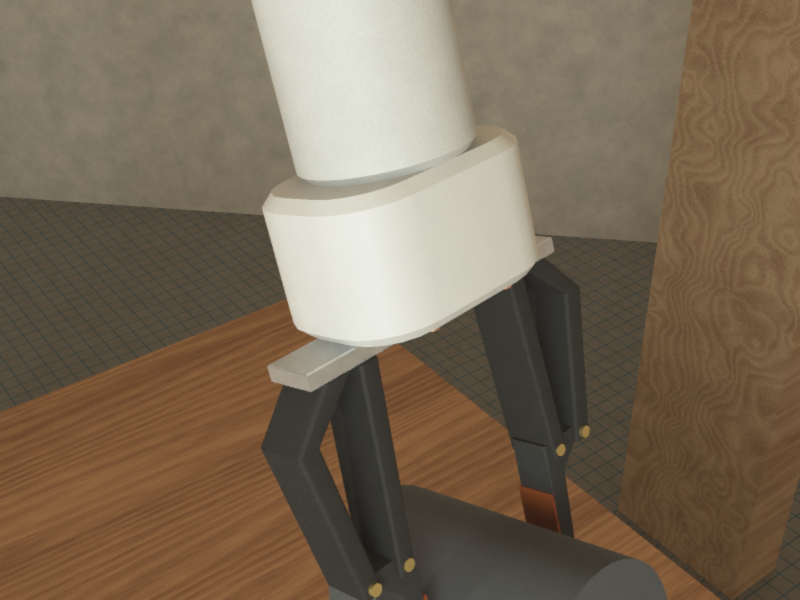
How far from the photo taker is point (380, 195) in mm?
311

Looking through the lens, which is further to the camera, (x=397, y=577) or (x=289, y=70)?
(x=397, y=577)

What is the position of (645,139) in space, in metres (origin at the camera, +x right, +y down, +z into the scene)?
(0.606, -0.396, 2.692)

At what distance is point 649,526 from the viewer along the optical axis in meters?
1.980

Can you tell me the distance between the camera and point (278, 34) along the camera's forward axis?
1.025 ft

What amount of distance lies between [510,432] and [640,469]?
1599mm

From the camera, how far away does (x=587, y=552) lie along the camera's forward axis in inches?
14.44

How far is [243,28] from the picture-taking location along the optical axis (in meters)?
2.687

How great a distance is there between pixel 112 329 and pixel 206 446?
1.580 metres

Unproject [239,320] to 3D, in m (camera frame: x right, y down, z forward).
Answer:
(-0.178, 0.023, 1.210)

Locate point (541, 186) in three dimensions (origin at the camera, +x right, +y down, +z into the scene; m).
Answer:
(0.364, -0.292, 2.806)

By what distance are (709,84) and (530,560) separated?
4.197 feet

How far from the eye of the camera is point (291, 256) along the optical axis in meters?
0.330

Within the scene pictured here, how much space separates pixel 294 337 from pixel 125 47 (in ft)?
5.957

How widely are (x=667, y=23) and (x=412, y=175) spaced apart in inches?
93.23

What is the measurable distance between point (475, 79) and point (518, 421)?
2.343 metres

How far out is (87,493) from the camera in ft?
3.237

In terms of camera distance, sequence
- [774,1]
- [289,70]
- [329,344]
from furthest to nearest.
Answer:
1. [774,1]
2. [329,344]
3. [289,70]

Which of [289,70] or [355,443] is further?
[355,443]

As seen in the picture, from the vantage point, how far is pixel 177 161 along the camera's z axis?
115.23 inches

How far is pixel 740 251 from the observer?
1.581 metres

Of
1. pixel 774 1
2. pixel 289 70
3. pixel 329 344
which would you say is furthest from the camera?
pixel 774 1
